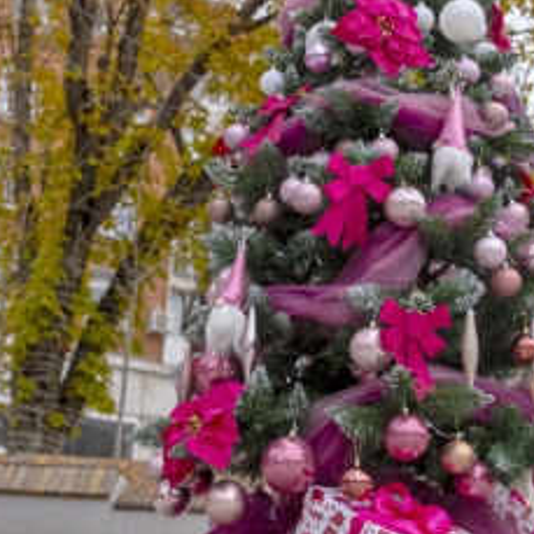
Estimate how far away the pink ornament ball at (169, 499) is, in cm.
417.2
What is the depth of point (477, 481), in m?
3.891
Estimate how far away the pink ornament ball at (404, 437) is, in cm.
372.7
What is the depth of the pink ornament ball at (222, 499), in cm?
386.3
